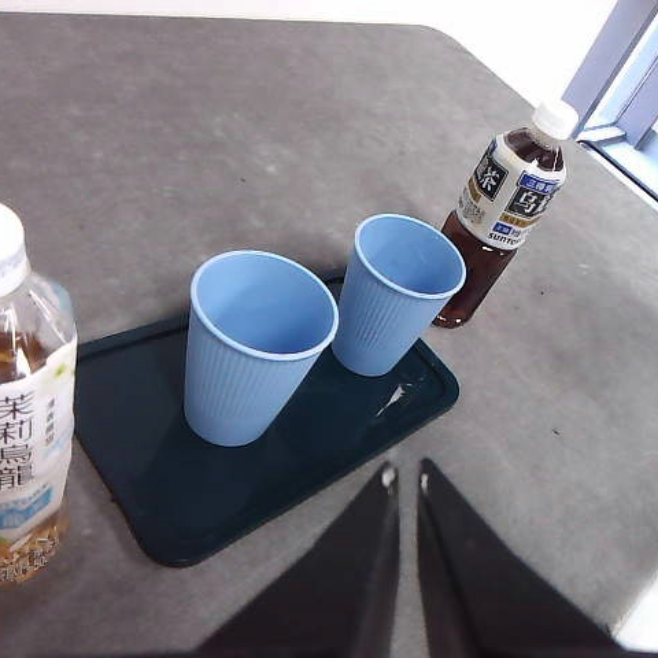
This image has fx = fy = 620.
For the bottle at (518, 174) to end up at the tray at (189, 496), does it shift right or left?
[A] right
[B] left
[B]
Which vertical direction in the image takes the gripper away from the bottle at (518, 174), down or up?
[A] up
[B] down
[B]
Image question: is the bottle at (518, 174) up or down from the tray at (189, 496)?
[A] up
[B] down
[A]
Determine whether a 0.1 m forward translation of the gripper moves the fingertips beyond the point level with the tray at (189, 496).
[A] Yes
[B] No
[B]
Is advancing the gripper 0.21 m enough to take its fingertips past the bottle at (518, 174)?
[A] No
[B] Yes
[A]
